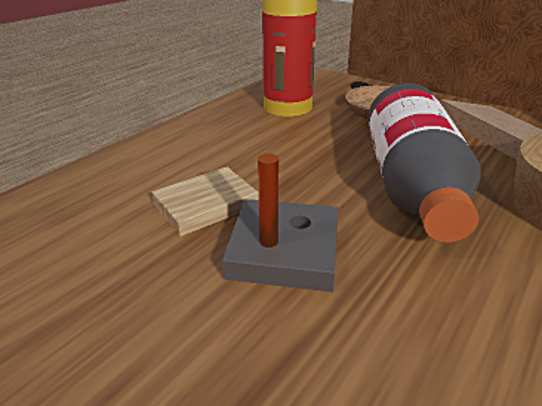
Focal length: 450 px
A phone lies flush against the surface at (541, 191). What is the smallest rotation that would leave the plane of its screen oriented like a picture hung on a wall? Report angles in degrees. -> 6°
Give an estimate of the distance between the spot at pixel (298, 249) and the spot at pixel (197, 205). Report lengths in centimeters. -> 8.3 centimeters
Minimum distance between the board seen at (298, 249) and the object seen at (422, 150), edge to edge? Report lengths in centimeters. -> 3.5 centimeters
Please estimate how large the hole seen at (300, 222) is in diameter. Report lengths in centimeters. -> 1.4 centimeters
